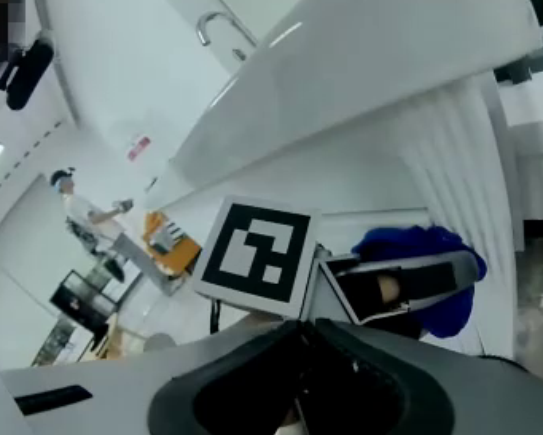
camera depth of the spot at pixel (373, 190) (centimeters) = 17.8
Euclidean distance the spot at pixel (252, 236) to the spot at pixel (338, 274) (centimeters) = 5.3
depth excess of the spot at pixel (126, 188) over the spot at pixel (94, 96) (centimeters) = 191.0
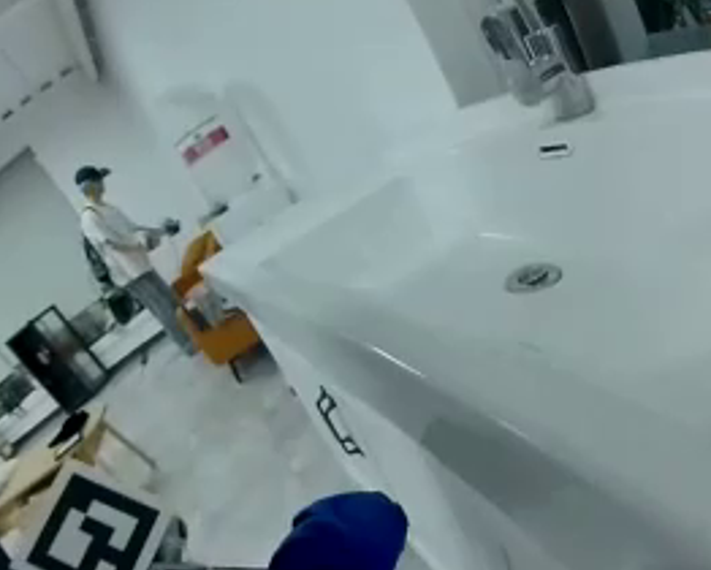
camera depth of the spot at pixel (478, 313) (centimeters) = 49.4
Euclidean distance the spot at pixel (389, 150) to the spot at pixel (546, 242) (centimeters) = 56.0
depth excess of the spot at pixel (69, 66) over the spot at pixel (530, 278) (centimeters) = 313.4
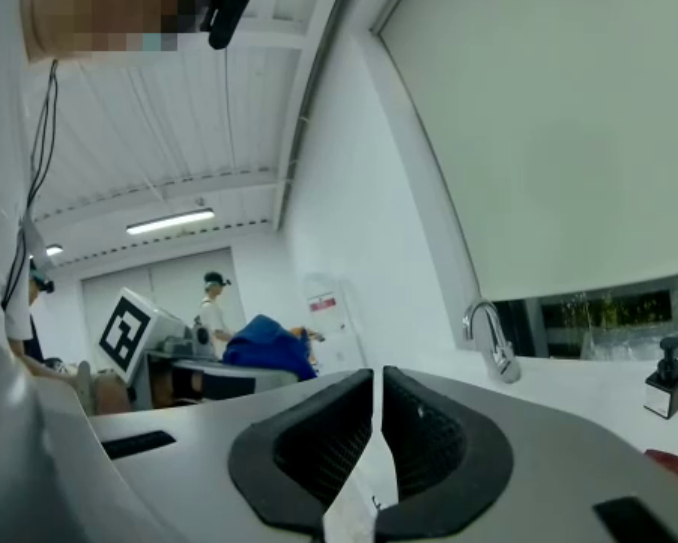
camera depth of the spot at pixel (483, 115) (centimeters) = 59.4
Euclidean distance the spot at pixel (307, 158) to the spot at pixel (241, 282) (centimeters) = 311.7
depth excess of the spot at pixel (348, 77) over the spot at pixel (483, 92) (centimeters) = 51.4
